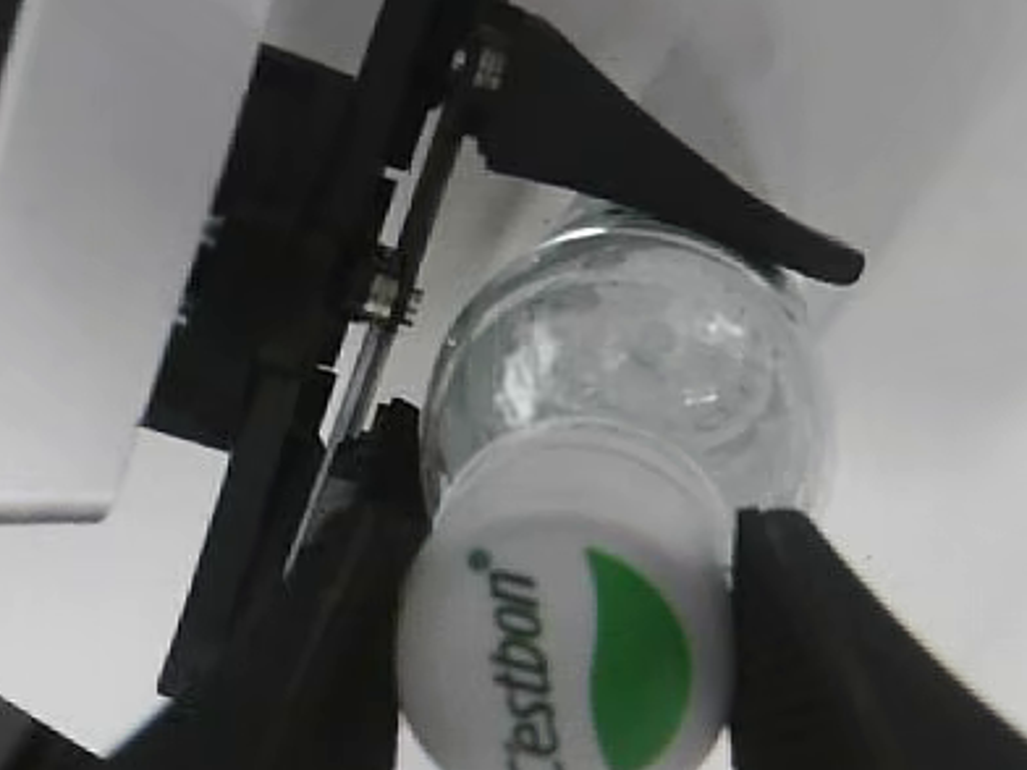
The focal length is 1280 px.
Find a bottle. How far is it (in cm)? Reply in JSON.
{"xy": [624, 399], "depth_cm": 16.9}
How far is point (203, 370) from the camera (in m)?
0.19
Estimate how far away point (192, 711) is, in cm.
8.5
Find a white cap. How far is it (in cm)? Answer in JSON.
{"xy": [567, 622], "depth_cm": 11.0}
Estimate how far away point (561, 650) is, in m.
0.11
